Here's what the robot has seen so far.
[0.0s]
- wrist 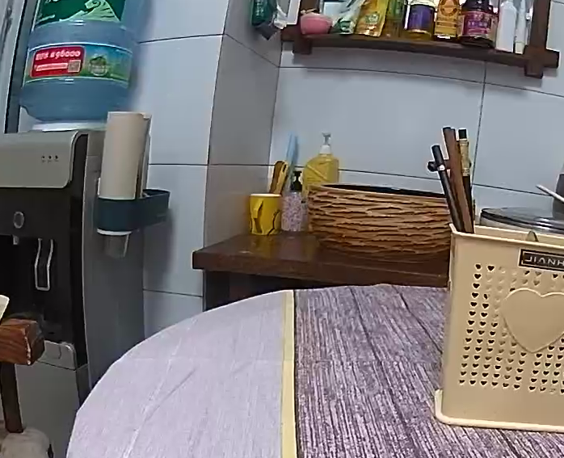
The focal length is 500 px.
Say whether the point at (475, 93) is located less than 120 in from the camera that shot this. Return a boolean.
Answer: True
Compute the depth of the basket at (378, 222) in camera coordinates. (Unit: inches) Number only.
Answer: 38.7
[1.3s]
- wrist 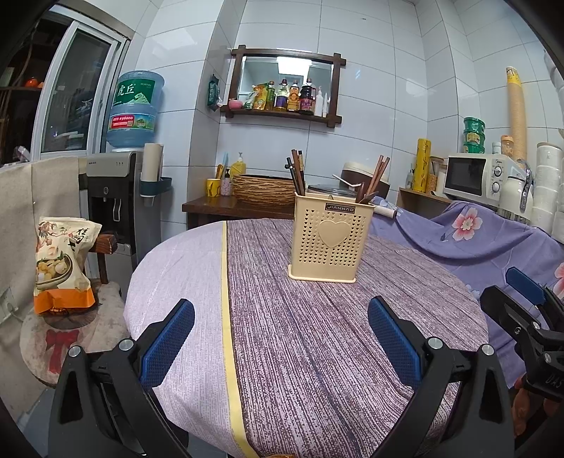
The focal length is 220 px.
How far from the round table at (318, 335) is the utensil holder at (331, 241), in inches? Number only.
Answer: 6.8
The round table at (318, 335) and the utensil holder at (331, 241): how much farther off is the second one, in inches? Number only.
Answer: 4.6
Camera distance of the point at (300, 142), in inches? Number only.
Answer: 51.1
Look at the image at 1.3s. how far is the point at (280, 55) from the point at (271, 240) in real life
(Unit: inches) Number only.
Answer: 52.1
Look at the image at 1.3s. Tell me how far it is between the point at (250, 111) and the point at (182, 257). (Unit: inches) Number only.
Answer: 43.7
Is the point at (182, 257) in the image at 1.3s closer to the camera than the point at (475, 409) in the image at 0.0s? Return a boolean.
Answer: False
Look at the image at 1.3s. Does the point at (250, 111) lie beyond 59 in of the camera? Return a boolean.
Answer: False
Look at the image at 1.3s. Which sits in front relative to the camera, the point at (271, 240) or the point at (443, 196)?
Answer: point at (271, 240)
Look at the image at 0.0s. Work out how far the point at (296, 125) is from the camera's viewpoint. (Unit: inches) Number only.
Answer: 57.2
